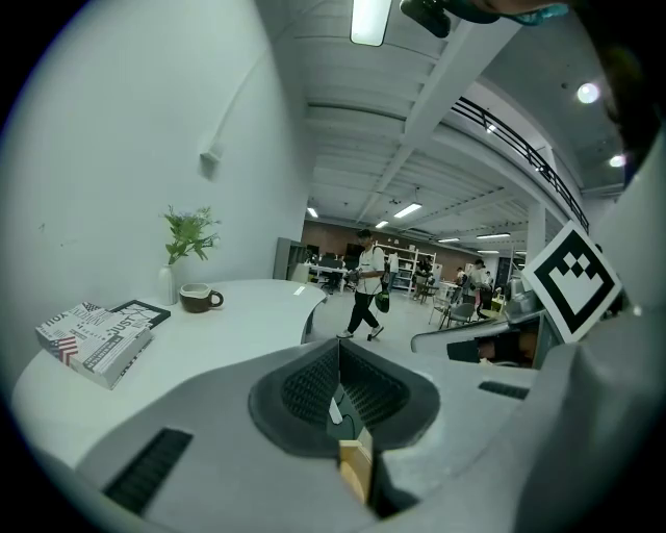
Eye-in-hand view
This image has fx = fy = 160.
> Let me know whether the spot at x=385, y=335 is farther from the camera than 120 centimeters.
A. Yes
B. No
A
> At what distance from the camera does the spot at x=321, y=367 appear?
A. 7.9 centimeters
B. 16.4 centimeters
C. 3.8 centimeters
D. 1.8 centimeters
A
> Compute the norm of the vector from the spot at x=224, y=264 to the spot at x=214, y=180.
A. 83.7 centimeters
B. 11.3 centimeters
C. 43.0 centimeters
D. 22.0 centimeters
C
